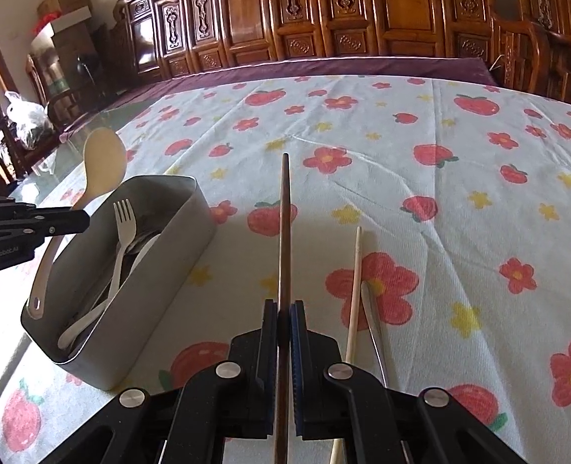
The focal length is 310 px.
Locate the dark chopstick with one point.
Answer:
(285, 218)

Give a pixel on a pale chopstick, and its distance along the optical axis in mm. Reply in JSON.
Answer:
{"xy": [356, 292], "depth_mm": 217}

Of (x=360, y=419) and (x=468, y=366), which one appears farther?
(x=468, y=366)

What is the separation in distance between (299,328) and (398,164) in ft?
0.90

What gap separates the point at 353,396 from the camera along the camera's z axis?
69 millimetres

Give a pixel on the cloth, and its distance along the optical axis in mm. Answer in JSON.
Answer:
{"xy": [484, 177], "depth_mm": 278}

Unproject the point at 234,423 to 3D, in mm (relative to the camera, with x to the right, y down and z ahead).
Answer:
(-13, 48, 66)

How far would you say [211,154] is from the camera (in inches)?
16.79

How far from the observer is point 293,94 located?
53.1cm

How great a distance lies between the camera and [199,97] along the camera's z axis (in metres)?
0.66

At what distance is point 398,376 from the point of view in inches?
6.73

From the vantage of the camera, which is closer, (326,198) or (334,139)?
(326,198)

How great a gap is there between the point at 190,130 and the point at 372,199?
0.37 m

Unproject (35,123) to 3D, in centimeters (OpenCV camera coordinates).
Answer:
(-156.0, -68.2, 136.1)

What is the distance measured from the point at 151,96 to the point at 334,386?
1558 millimetres

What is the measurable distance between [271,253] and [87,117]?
1.66 metres

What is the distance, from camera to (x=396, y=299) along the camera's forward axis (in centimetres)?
21.1

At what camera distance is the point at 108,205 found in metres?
0.30

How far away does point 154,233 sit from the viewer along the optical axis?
31.0 centimetres

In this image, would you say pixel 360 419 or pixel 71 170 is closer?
pixel 360 419

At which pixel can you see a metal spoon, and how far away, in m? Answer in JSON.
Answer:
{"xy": [375, 333], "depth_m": 0.196}
